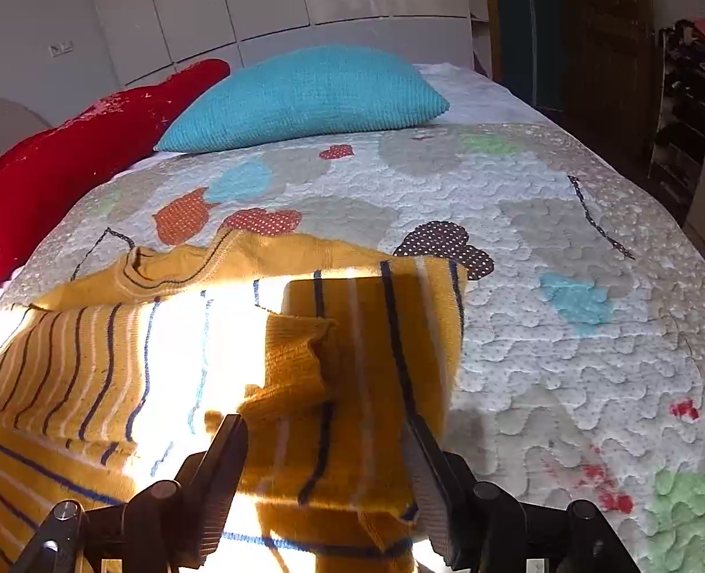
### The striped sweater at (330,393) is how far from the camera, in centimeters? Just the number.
16.0

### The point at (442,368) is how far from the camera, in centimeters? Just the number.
16.9

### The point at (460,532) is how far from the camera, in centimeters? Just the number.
6.0

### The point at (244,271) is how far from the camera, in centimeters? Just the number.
24.1

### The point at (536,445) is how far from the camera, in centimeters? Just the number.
14.3

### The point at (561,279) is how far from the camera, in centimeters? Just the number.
22.1

